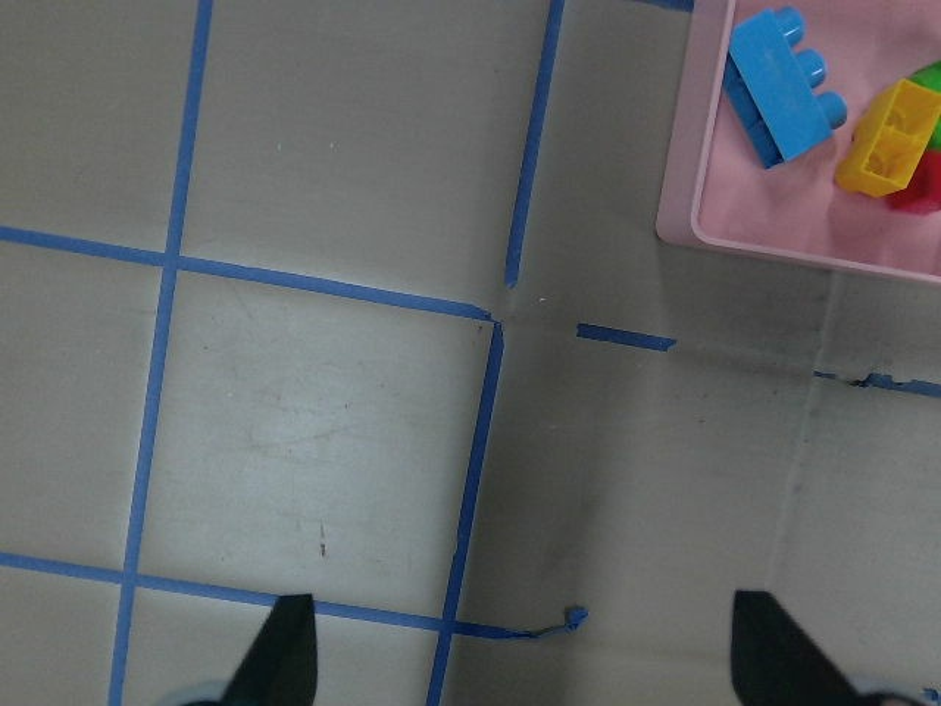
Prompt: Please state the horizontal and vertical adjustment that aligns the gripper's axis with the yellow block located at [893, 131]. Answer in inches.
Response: right: 10.2 inches / up: 6.7 inches

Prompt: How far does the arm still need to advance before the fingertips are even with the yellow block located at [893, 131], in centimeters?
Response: 30.5 centimeters

